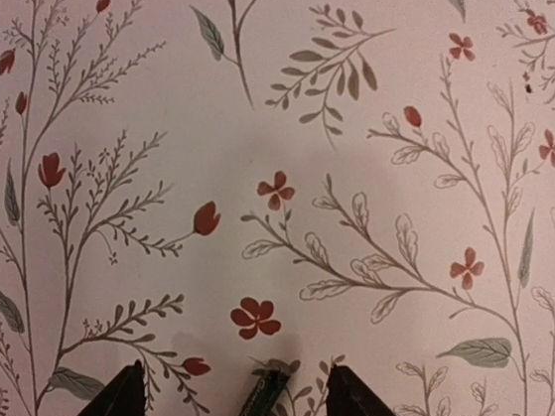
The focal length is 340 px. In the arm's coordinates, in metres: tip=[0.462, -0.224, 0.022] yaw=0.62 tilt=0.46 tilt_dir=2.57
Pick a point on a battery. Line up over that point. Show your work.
Battery: at (272, 382)
Spot straight below the gripper: (248, 352)
Error right in the image: about 0.010 m
Error up in the image: about -0.007 m
Image right, in the arm's axes = (cos(yaw), sin(yaw)) = (cos(0.62), sin(0.62)) = (0.814, 0.581)
Image up, in the arm's axes = (-sin(yaw), cos(yaw)) = (-0.581, 0.814)
Move = error right * image right + error up * image up = 0.010 * (0.814, 0.581) + (-0.007) * (-0.581, 0.814) = (0.012, 0.000) m
Goal = tip + move = (0.462, -0.224) + (0.012, 0.000) = (0.474, -0.224) m
Distance to move = sqrt(0.012^2 + 0.000^2) = 0.012 m
Lined up to begin with (within 0.02 m)? 0.012 < 0.02, so yes
